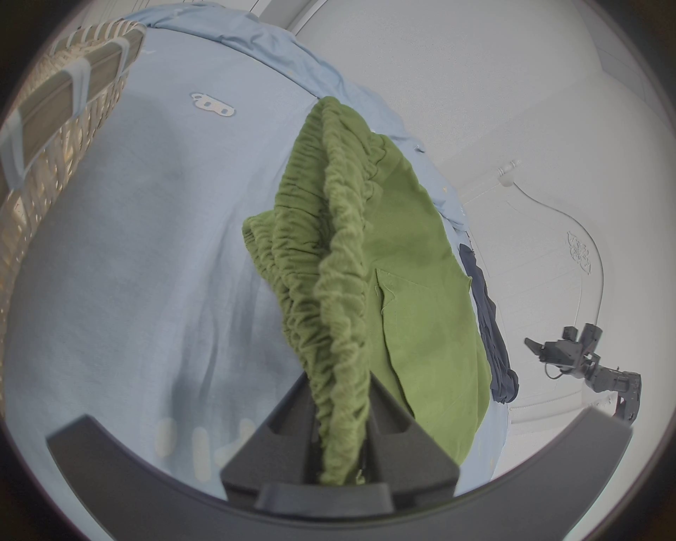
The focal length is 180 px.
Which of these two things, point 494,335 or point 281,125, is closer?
point 281,125

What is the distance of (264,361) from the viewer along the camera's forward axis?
0.081 m

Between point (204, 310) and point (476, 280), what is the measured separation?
26.59 inches

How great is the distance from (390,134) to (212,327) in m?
0.540

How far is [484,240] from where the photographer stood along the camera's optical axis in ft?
2.927

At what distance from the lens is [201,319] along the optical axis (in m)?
0.068

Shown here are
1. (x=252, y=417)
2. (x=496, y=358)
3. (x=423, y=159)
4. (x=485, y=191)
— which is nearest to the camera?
(x=252, y=417)

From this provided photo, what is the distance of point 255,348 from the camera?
0.080 meters

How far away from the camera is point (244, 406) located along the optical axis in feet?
0.214

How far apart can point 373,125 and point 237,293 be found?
485mm

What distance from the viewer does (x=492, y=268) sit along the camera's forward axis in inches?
32.17

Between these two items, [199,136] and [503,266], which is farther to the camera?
[503,266]

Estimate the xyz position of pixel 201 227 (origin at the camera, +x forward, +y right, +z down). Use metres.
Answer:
(0.082, -0.072, -0.023)

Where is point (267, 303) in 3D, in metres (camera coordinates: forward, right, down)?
(0.094, -0.037, 0.018)

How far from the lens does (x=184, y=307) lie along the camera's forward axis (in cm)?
6.5

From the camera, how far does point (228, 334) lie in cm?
7.4

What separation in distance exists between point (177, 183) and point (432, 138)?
5.757ft

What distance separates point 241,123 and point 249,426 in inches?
8.86

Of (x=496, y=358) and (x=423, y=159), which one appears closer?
(x=496, y=358)

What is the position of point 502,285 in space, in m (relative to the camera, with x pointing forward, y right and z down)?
(0.749, 0.857, 0.078)

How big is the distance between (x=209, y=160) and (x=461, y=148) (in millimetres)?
1909

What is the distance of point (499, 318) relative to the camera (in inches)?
28.21

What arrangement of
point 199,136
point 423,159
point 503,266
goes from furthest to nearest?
point 503,266
point 423,159
point 199,136
